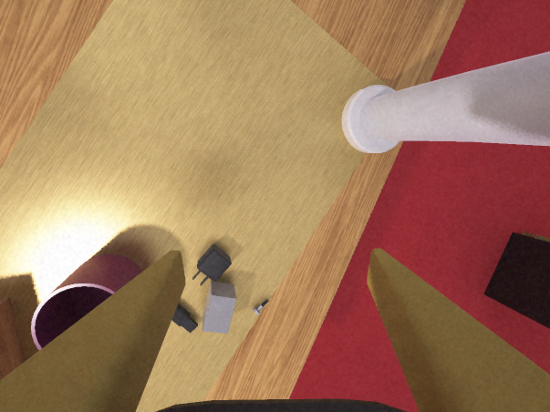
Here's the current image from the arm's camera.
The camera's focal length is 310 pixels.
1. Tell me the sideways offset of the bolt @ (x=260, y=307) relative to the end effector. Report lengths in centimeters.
For the bolt @ (x=260, y=307): 2.2 centimeters left.
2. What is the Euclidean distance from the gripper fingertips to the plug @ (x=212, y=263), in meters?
My estimate: 0.272 meters.
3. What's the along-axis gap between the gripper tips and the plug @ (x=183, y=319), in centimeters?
Something like 19.2 centimeters.
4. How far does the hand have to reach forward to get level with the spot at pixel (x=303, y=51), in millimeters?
Something like 334 millimeters.
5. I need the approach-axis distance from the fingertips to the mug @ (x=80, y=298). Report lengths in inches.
The mug @ (x=80, y=298) is 7.4 inches ahead.
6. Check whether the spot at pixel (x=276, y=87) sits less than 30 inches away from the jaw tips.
Yes
